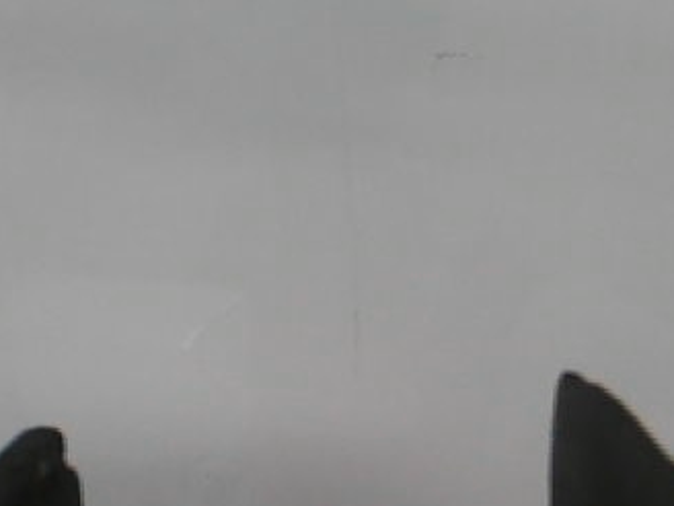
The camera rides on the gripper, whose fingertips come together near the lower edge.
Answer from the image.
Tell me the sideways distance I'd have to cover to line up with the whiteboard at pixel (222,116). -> Left: 0.028 meters.
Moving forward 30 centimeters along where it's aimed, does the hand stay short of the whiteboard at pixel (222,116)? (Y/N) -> N.
